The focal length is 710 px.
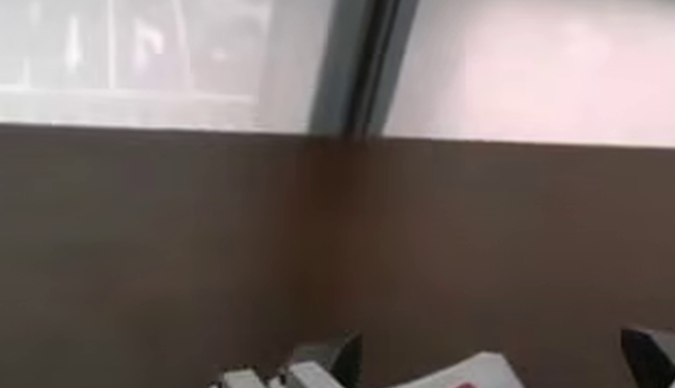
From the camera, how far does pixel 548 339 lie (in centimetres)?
52.3

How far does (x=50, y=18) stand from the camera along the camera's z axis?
2.462 feet

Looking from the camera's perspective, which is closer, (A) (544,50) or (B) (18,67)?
(B) (18,67)

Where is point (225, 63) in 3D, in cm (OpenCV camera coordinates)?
(-12.1, -14.6, 82.5)

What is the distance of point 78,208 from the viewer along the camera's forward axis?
1.786 ft

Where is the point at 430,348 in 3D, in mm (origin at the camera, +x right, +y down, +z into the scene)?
(66, 108, 497)

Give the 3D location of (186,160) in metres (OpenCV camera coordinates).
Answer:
(-0.119, -0.027, 0.607)

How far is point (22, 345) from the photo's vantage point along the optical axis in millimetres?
450

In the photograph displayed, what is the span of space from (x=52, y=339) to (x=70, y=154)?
181 mm

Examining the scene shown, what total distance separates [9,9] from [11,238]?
0.321 metres

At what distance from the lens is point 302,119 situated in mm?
894

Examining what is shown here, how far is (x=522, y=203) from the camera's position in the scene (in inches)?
25.59

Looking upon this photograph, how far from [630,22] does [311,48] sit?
17.46 inches

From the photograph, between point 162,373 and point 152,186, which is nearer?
point 162,373

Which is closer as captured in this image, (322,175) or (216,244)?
(216,244)

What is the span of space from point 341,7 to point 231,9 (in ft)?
0.393

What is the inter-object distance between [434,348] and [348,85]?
451 millimetres

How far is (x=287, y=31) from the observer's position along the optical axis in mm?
818

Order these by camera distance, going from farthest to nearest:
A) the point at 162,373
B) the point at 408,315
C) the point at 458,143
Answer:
the point at 458,143
the point at 408,315
the point at 162,373

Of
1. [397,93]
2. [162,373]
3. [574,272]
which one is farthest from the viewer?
[397,93]

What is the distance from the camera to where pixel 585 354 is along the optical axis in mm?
518

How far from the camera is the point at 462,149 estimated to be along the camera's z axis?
70.1cm

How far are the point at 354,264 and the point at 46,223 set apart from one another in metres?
0.214
